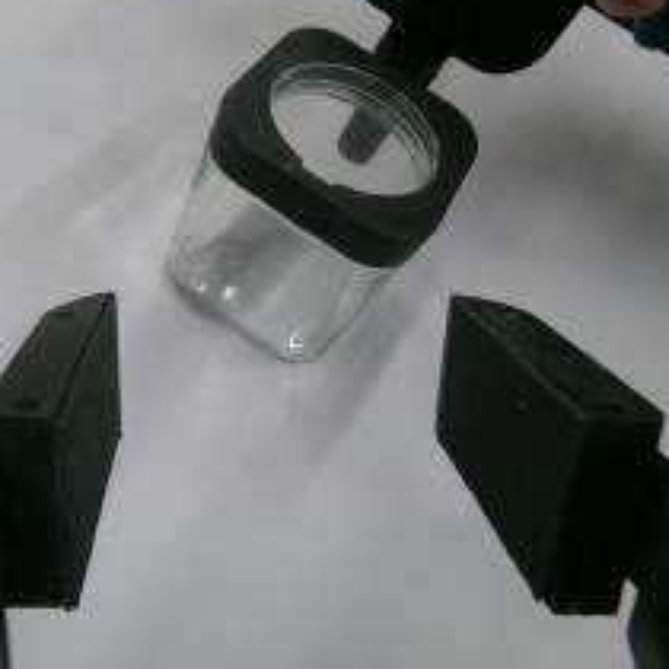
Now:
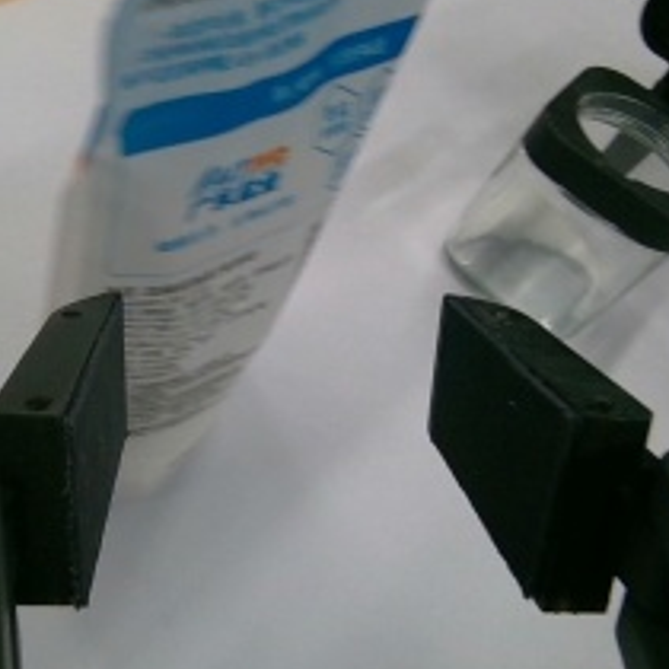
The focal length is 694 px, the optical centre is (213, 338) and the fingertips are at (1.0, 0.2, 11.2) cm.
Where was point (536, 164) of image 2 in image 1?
[228, 175]
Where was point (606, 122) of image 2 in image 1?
[330, 95]
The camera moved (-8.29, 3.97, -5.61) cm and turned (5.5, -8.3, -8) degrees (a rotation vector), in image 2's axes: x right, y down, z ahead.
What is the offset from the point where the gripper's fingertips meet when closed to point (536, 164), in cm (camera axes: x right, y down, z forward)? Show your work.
In image 1: (228, 175)
Lens distortion: small
Corrected for the turn = (228, 175) rotated by (-5.5, 8.3, 8) degrees = (346, 253)
Disparity in x = 346 - 536 = -190 px
Pixels from centre = 346 - 213 = 133 px
Depth = (focal length * move right - pixels from centre * move ahead) / disparity = (694 * (-8.29) - 133 * (-5.61)) / (-190) = (-5753.26 - (-746.13)) / (-190) = -5007.13 / (-190) = 26.4 cm
Right of the camera = (x - centre x) * depth / focal length = (536 - 213) * 26.4 / 694 = 12.3 cm
Down from the camera = (y - centre y) * depth / focal length = (164 - 338) * 26.4 / 694 = -6.6 cm
Offset = (right, down, depth) - fingertips = (12.3, -6.6, 26.4) - (1.0, 0.2, 11.2) = (11.3, -6.8, 15.2) cm
If I closed now, would that point be between the fingertips? no
